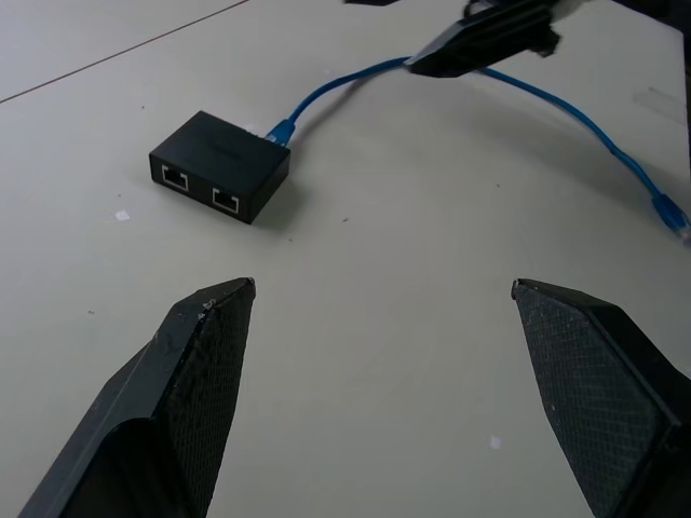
From the look of it, pixel x=417, y=152 is 268 millimetres from the camera.
The range from the camera to pixel x=526, y=295 is 88 millimetres.
Of pixel x=622, y=321 and pixel x=545, y=111, the camera is farther from pixel x=545, y=111.
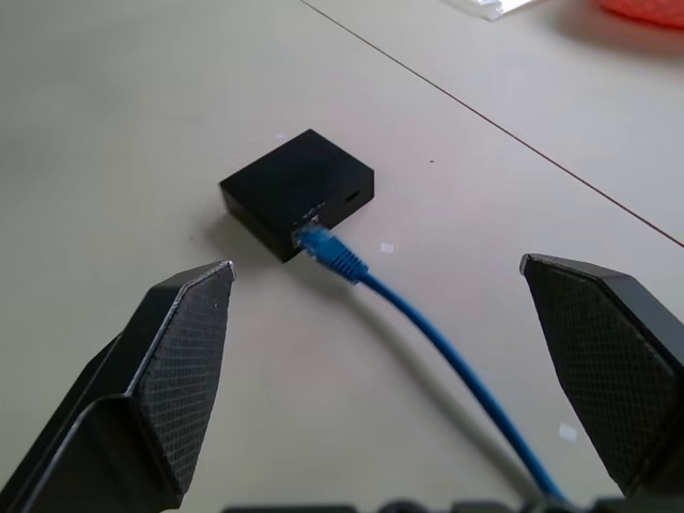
From the look of it, pixel x=514, y=137 is 220 millimetres from the camera.
The range from the camera to pixel x=351, y=127 is 235 millimetres.
Of pixel x=440, y=469 and pixel x=569, y=316, the camera is farther from pixel x=440, y=469.
